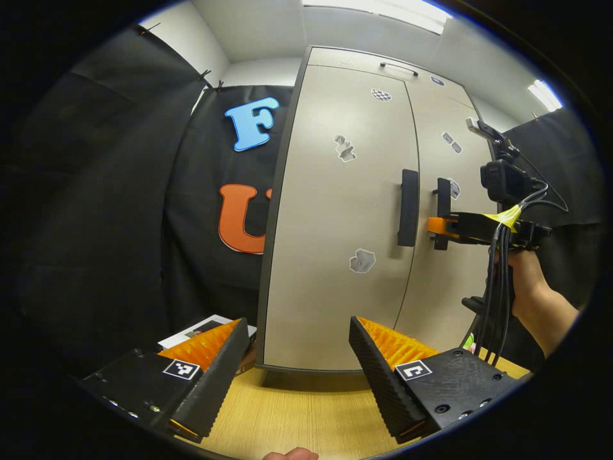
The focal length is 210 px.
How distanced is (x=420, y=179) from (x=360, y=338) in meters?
0.319

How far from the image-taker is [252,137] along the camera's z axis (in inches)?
29.73

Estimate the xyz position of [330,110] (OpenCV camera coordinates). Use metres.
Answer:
(0.045, -0.253, 0.320)

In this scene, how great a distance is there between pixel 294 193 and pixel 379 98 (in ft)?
0.987

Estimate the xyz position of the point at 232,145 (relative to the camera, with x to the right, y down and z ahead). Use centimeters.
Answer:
(-31.1, -40.4, 74.9)

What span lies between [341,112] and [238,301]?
0.763 m

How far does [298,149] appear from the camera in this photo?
0.319 meters

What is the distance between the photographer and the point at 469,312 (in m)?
0.307

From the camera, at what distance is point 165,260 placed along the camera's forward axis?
25.71 inches

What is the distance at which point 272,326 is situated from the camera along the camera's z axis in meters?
0.316

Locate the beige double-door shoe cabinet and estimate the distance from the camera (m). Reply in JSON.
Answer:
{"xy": [340, 211], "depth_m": 0.319}

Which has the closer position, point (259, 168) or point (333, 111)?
point (333, 111)

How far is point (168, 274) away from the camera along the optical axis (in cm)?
65.7

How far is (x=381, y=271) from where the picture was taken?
31.8 centimetres

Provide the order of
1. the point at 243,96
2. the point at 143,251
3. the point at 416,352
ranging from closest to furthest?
the point at 416,352 → the point at 143,251 → the point at 243,96

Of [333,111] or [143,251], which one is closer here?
[333,111]

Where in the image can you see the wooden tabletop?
(307, 416)

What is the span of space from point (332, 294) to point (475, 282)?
31.3cm

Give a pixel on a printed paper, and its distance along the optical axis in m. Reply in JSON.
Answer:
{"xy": [198, 329], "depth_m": 0.403}

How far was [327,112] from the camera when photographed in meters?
0.320
